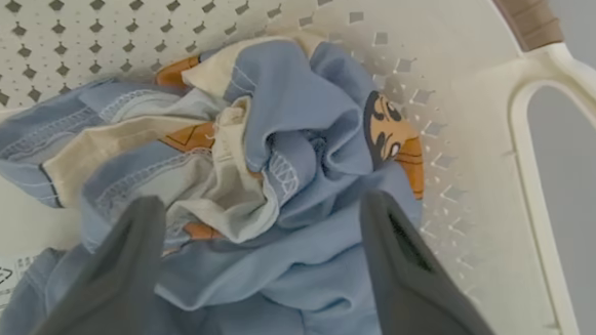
the point at x=226, y=150 distance to camera:
15.3 centimetres
the point at x=445, y=198 camera range:
17.2 centimetres
depth reading for the point at x=554, y=148:
34.9 centimetres
